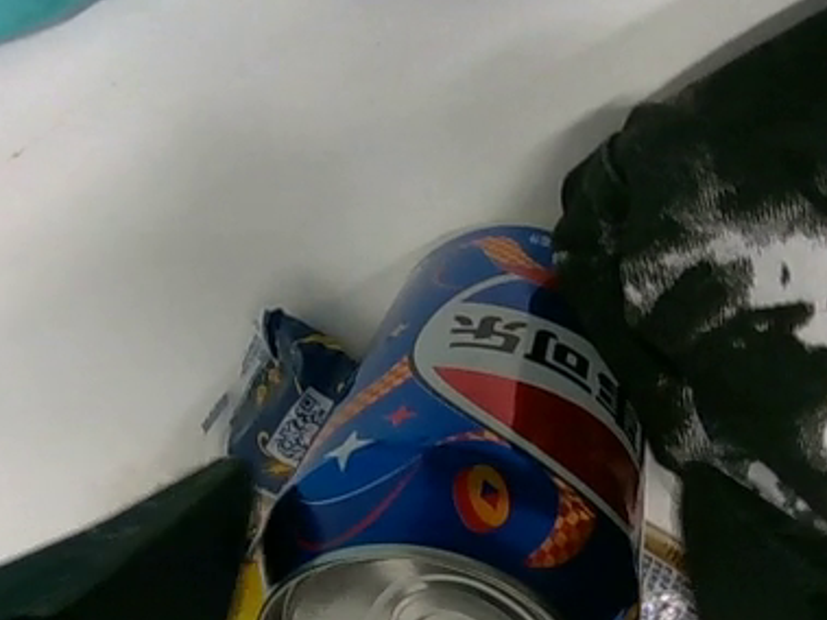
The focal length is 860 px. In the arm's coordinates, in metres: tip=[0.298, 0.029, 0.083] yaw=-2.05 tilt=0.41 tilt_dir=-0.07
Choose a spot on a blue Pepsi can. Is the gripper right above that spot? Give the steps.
Blue Pepsi can: at (457, 546)
Spot straight below the gripper: (461, 476)
Offset right in the image ≈ 0.006 m
Offset up in the image ≈ 0.010 m, ignoring height (the point only appears below the landing spot because of the viewpoint)
Image right, in the arm's axes = (cos(yaw), sin(yaw)) = (cos(-2.05), sin(-2.05)) = (-0.461, -0.887)
Image up, in the arm's axes = (-sin(yaw), cos(yaw)) = (0.887, -0.461)
Move = offset right · image right + offset up · image up = 0.006 · (-0.461, -0.887) + 0.010 · (0.887, -0.461) = (0.006, -0.010) m
Goal = tip + move = (0.298, 0.029) + (0.006, -0.010) = (0.304, 0.019) m
Length of the move = √(0.006² + (-0.010)²) = 0.012 m
Lined up (within 0.02 m)? 0.012 < 0.02, so yes
